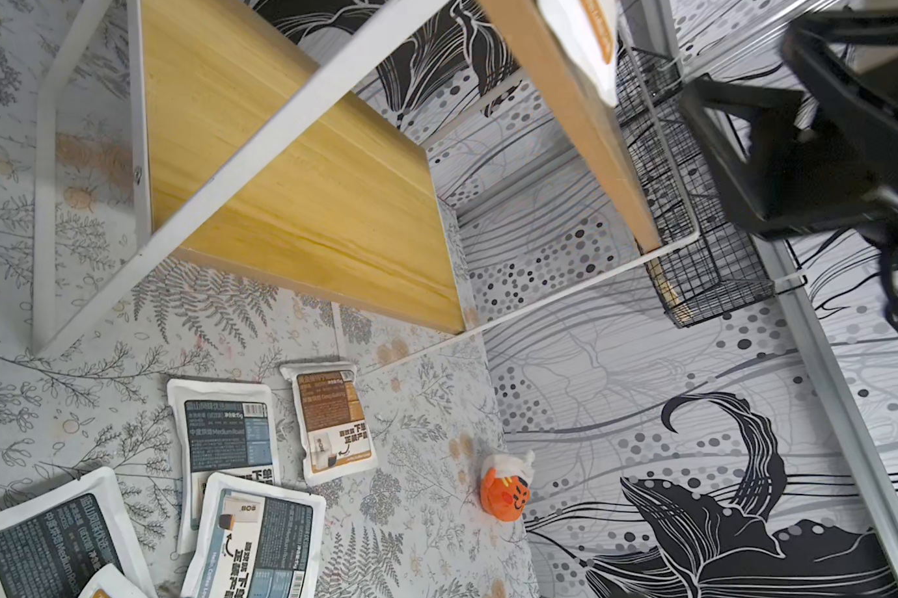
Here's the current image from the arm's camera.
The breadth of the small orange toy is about 7.0 centimetres.
